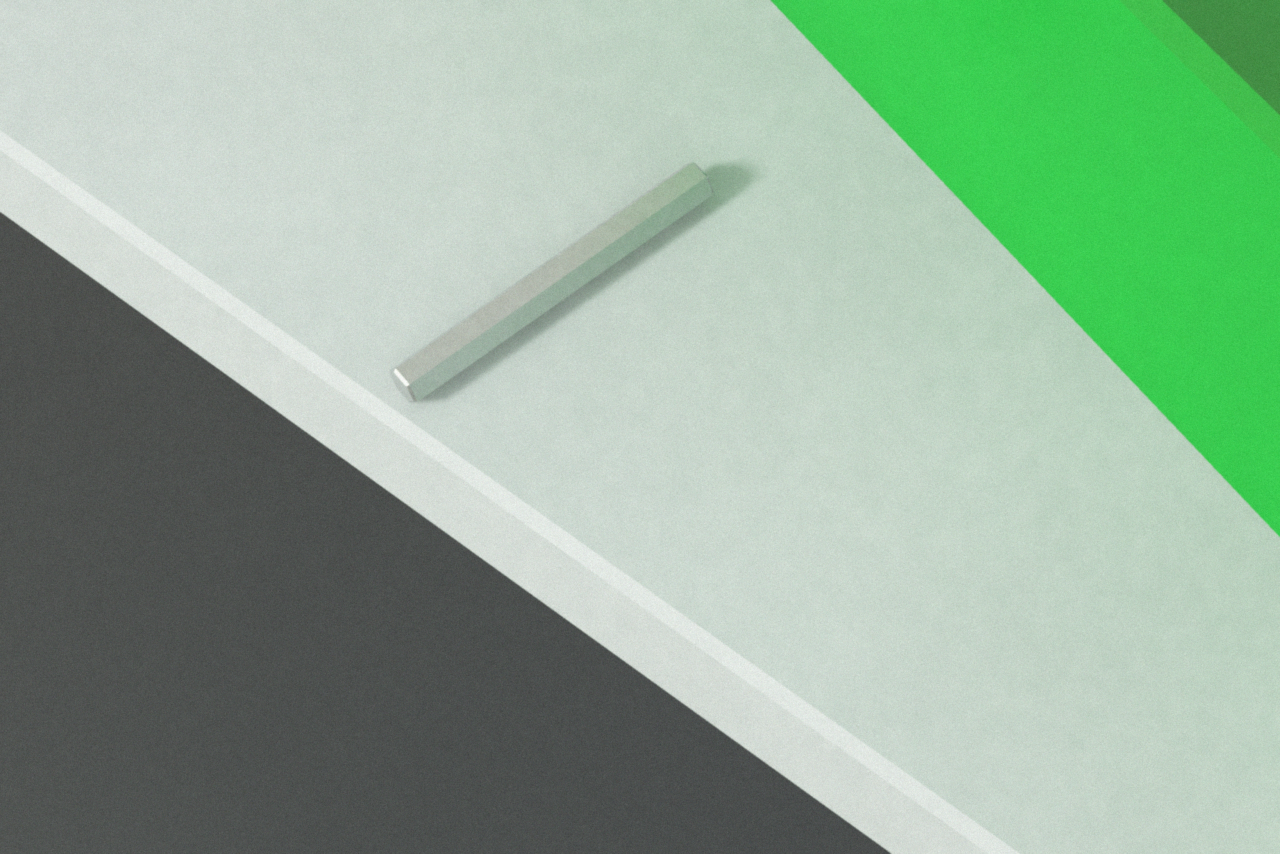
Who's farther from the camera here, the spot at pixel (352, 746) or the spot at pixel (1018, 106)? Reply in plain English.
As for the spot at pixel (352, 746) and the spot at pixel (1018, 106), the farther away is the spot at pixel (352, 746).

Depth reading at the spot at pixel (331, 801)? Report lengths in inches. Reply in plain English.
The spot at pixel (331, 801) appears at a camera distance of 45.3 inches.

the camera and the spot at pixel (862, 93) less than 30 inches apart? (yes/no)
yes

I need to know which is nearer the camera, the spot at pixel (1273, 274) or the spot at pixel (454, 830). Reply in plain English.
Depth-wise, of the spot at pixel (1273, 274) and the spot at pixel (454, 830), the nearer is the spot at pixel (1273, 274).

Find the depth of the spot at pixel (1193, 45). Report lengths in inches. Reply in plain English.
Looking through the camera, the spot at pixel (1193, 45) is about 14.0 inches away.

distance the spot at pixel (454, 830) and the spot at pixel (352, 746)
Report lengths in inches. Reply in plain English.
The actual distance between the spot at pixel (454, 830) and the spot at pixel (352, 746) is close to 2.2 inches.

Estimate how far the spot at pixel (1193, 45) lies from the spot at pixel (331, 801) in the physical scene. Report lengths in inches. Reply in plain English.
Measured in 3D, the distance from the spot at pixel (331, 801) to the spot at pixel (1193, 45) is 33.1 inches.

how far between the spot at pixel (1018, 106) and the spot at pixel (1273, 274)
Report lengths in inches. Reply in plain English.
Measured point to point, the spot at pixel (1018, 106) and the spot at pixel (1273, 274) are 2.0 inches apart.

